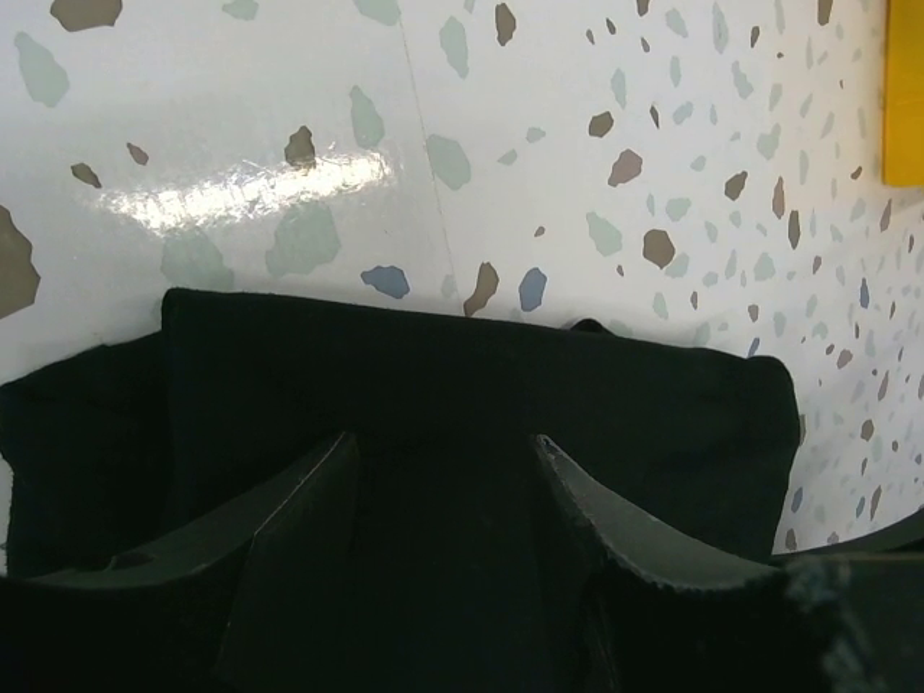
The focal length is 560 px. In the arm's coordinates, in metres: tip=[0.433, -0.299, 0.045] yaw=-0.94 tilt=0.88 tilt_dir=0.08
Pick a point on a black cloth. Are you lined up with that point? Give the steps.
Black cloth: at (130, 439)
Where the gripper would land if lowered straight down: (410, 429)
Gap right in the picture ≈ -0.069 m
Gap up in the picture ≈ 0.006 m
Picture right, in the arm's axes = (cos(yaw), sin(yaw)) = (cos(-0.94), sin(-0.94)) = (0.590, -0.808)
Picture up, in the arm's axes = (-sin(yaw), cos(yaw)) = (0.808, 0.590)
Move = gap right * picture right + gap up * picture up = -0.069 * (0.590, -0.808) + 0.006 * (0.808, 0.590) = (-0.036, 0.059) m
Goal = tip + move = (0.433, -0.299) + (-0.036, 0.059) = (0.397, -0.240) m
Distance to move = sqrt((-0.036)^2 + 0.059^2) = 0.069 m
Lined up (within 0.02 m)? 0.069 >= 0.02, so no
